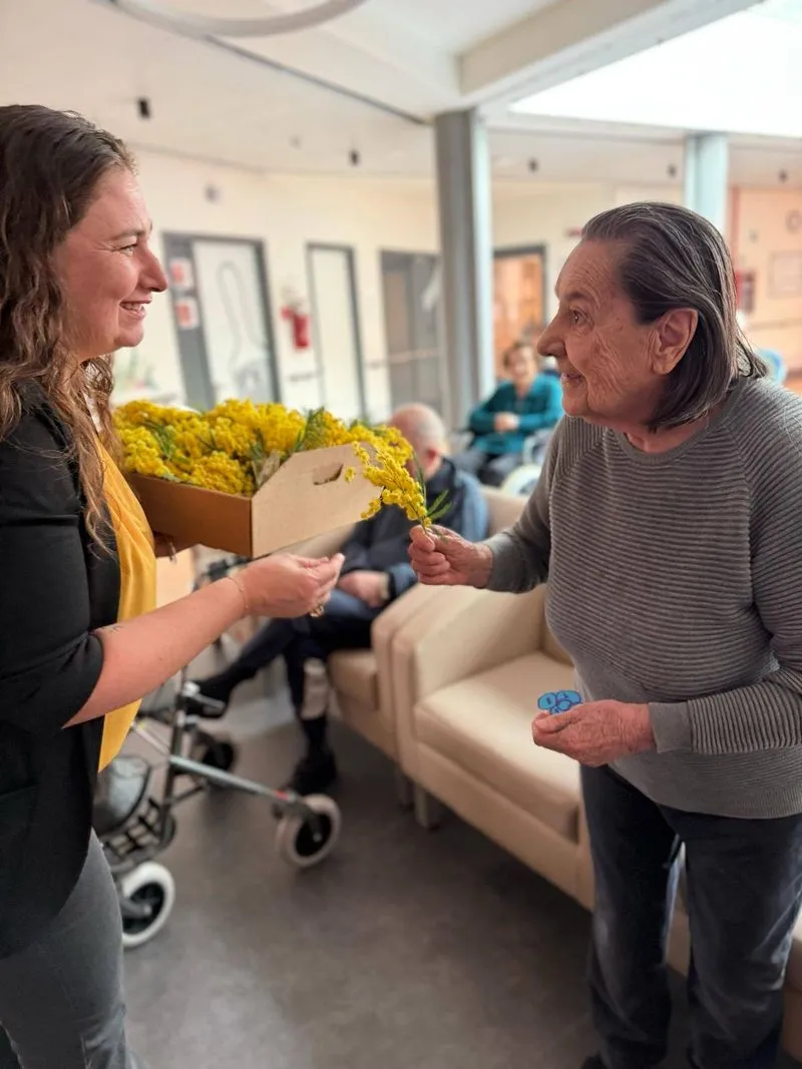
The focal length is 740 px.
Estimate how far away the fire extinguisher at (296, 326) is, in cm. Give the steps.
Edge pixels: (290, 303), (307, 349)
Actual span ≈ 40.0 cm
Span in pixels = √((307 − 290)² + (349 − 303)²) = 49 px
Distance from the camera = focal length × actual span ÷ span in pixels = 740 × 40.0 ÷ 49 = 604.1 cm
